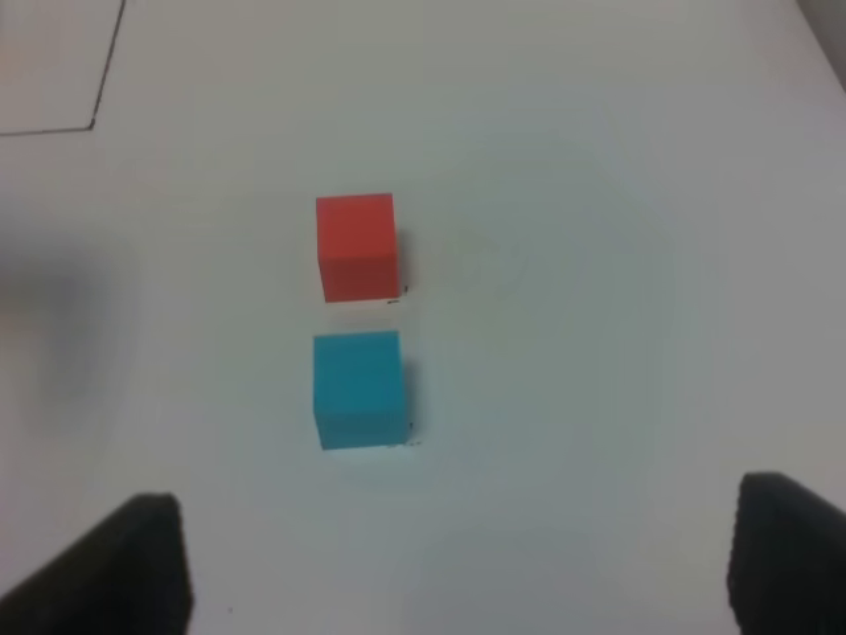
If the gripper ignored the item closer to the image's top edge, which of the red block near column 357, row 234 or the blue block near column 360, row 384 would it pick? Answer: The blue block
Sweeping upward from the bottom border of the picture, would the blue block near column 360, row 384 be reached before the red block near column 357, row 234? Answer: Yes
